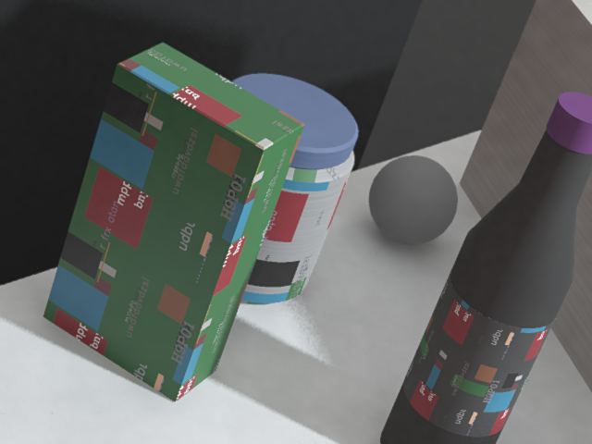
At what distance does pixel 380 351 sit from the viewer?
1.125m

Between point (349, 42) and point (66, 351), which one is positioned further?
point (349, 42)

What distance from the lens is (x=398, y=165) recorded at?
3.969ft

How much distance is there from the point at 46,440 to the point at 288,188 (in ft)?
0.680

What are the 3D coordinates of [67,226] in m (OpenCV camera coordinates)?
(-0.204, 0.004, 1.699)

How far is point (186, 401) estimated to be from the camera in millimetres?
1029

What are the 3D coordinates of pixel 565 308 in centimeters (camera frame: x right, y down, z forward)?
(16.9, 5.4, 119.0)

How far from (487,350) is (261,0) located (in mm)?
792

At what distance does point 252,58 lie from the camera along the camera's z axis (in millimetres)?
1761

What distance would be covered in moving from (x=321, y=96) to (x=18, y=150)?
1.719 ft

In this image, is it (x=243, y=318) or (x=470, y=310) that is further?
(x=243, y=318)

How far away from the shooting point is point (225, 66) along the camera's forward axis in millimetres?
1735

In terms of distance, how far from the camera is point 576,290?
1.180m

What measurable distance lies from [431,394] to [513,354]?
2.05 inches

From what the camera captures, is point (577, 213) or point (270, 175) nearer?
point (270, 175)

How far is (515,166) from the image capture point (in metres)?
1.255

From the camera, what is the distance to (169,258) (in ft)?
3.255

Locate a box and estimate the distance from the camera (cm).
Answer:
(170,218), 98.3 cm
